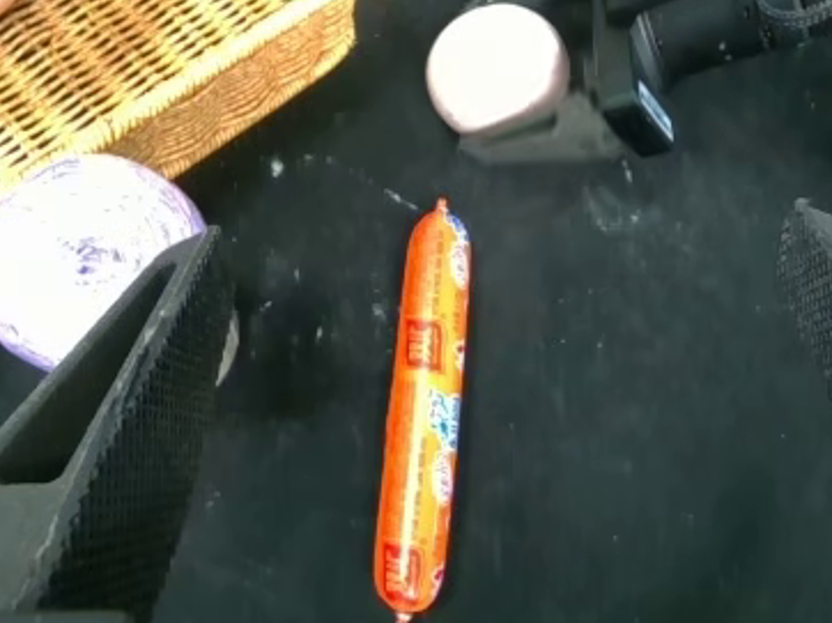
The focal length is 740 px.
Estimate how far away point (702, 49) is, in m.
0.298
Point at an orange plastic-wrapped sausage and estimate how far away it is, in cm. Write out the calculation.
Position in the image: (417, 497)
Edge pixels: (388, 411), (459, 418)
Size in pixels = √((459 - 388)² + (418 - 411)²) = 71 px
Real size ≈ 2.9 cm
Depth = focal length × real size / size in pixels = 740 × 2.9 / 71 = 30.2 cm
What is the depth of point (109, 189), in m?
0.208
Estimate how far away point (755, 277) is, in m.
0.385
